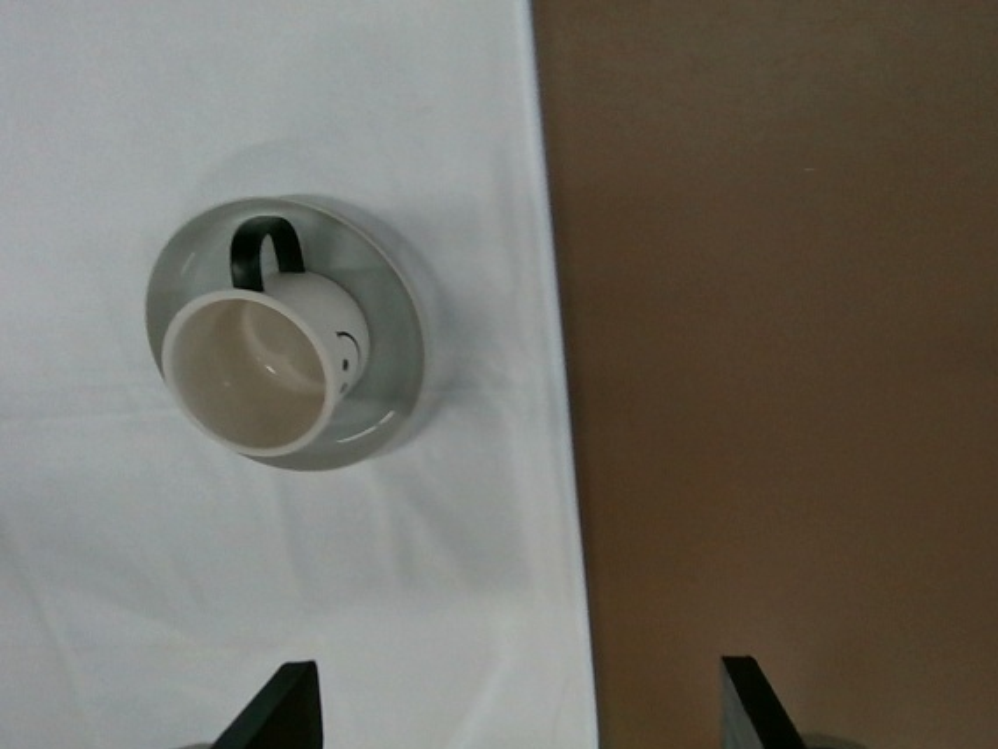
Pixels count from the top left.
Along the camera's viewing axis, the gray plate is 42.4 cm out.
In camera coordinates, the mug has a depth of 45.4 cm.
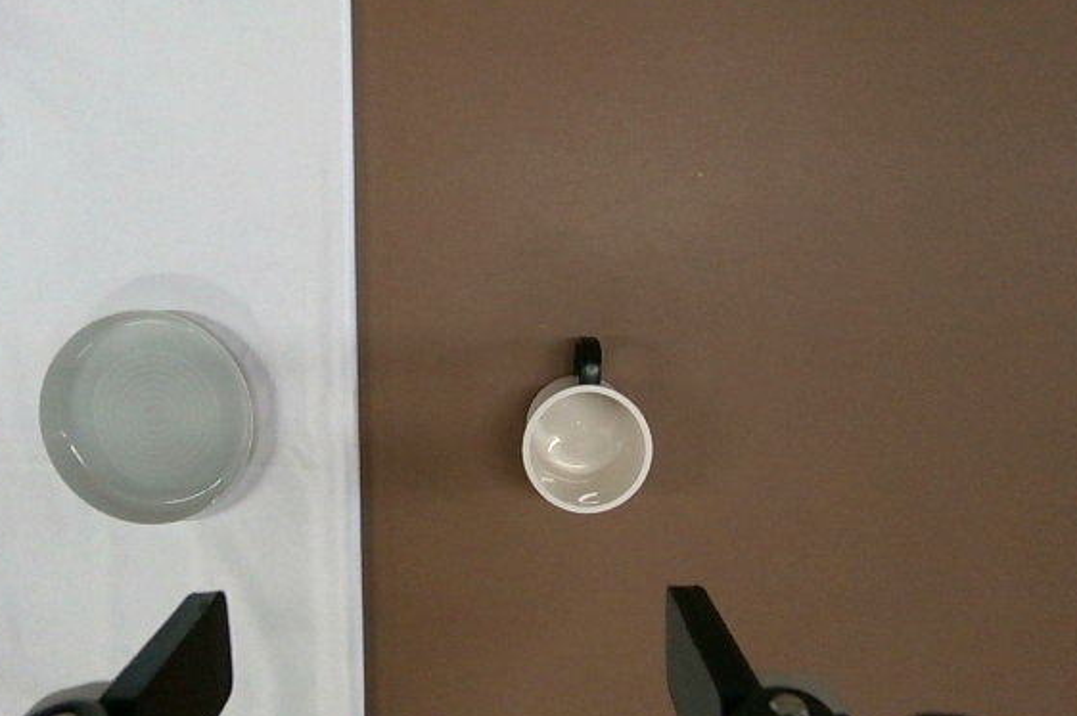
Along the camera's viewing axis, the plate at (144, 395) is 62.7 cm out.
In camera coordinates, the cup at (589, 445) has a depth of 61.5 cm.
